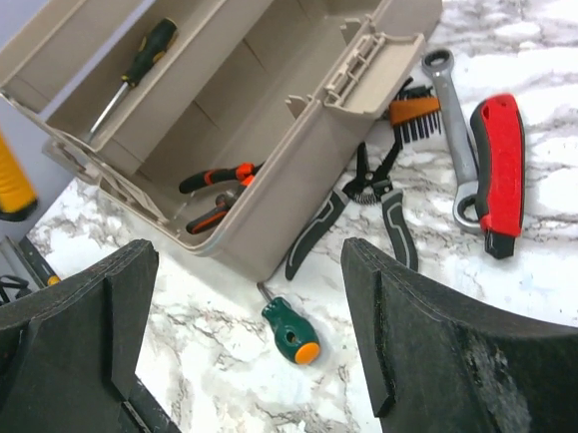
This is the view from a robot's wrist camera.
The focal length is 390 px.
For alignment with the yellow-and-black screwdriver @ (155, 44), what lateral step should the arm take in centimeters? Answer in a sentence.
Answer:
To be in line with the yellow-and-black screwdriver @ (155, 44), the fingertips should slide 12.9 cm to the left.
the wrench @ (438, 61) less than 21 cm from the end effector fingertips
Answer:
no
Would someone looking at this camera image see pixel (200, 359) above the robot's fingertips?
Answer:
No.
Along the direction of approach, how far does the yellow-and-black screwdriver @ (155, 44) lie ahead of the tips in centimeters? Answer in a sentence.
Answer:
Measured along the approach axis, the fingertips are short of the yellow-and-black screwdriver @ (155, 44) by 38.0 cm.
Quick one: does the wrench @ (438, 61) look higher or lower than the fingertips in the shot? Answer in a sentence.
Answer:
In the shot, the wrench @ (438, 61) appears higher than the fingertips.
